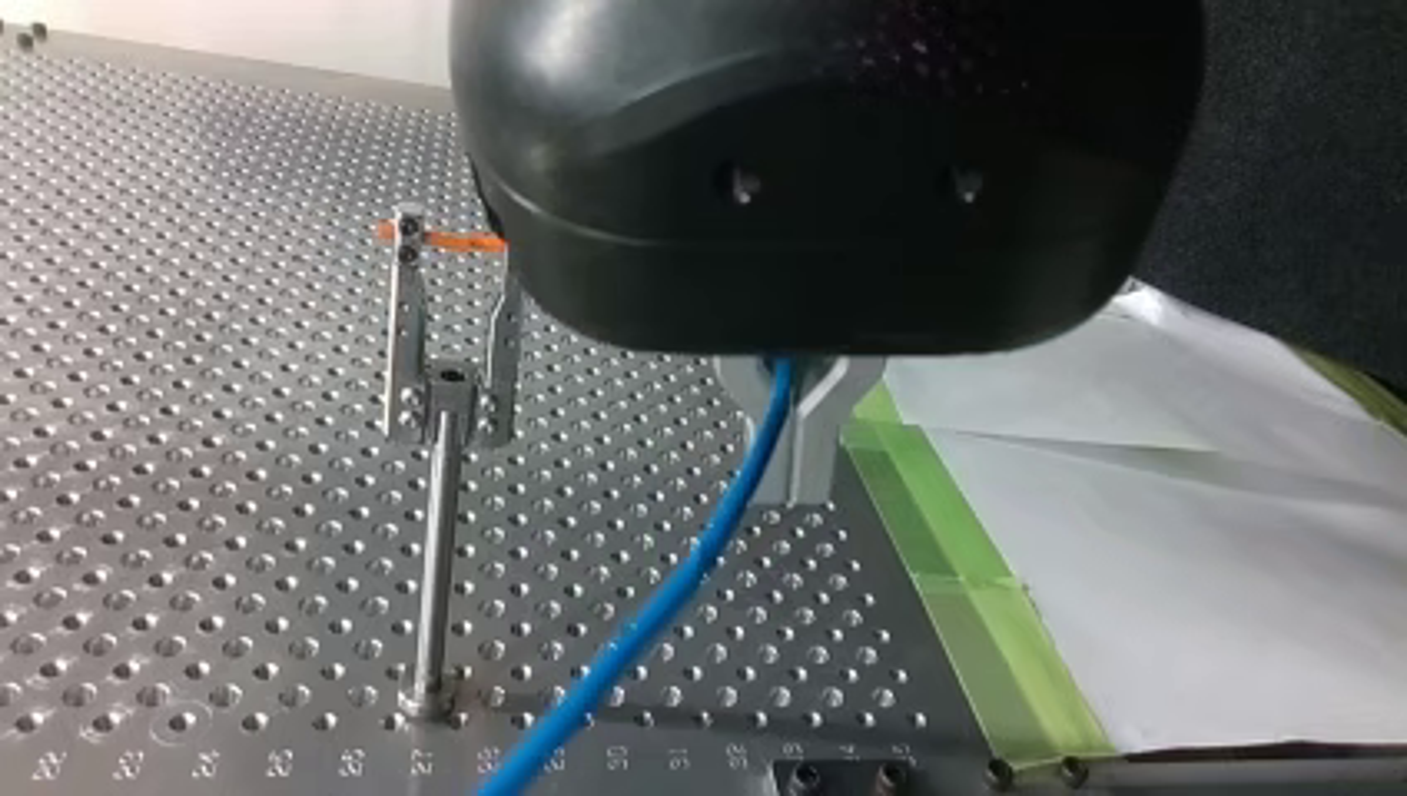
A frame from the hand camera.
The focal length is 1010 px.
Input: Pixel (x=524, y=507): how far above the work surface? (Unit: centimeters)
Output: Roughly 0.0 cm.
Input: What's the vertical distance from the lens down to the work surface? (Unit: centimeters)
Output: Roughly 26.7 cm.
